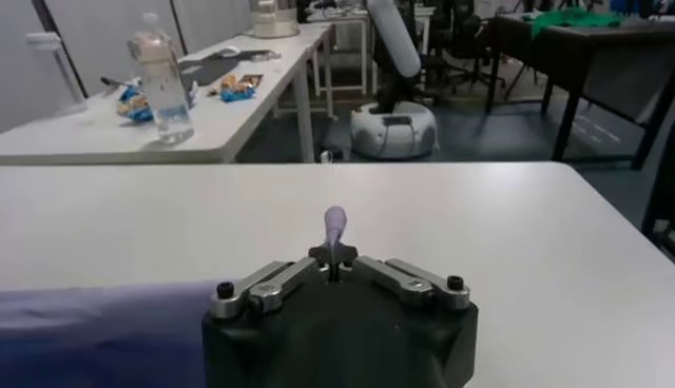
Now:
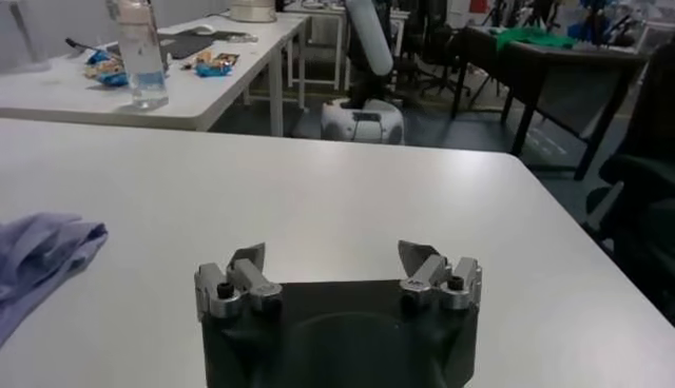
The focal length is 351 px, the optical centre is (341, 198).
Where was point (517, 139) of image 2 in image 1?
[561, 132]
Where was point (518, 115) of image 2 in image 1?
[561, 103]
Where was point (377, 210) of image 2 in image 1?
[413, 245]
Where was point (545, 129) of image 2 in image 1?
[593, 115]
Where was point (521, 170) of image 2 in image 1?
[577, 182]
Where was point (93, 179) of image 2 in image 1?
[119, 227]
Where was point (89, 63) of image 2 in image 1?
[121, 100]
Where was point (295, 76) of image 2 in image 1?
[322, 84]
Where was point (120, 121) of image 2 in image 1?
[148, 159]
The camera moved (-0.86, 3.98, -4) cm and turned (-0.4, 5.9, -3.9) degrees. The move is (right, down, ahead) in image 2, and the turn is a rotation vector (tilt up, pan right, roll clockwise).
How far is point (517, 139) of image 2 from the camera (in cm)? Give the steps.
In image 1: (561, 132)
Lens distortion: small
With the camera's turn undone = (561, 132) rotated by (0.4, -5.9, 3.9) degrees = (518, 146)
Shift in y = 146 − 139 = 7 px, too small to triangulate
Depth by eye ≈ 206.6 cm
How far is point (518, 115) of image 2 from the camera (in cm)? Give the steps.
In image 1: (561, 103)
Lens distortion: small
With the camera's turn undone = (561, 103) rotated by (0.4, -5.9, 3.9) degrees = (519, 119)
Shift in y = 119 − 115 = 4 px, too small to triangulate
Depth by eye ≈ 332.4 cm
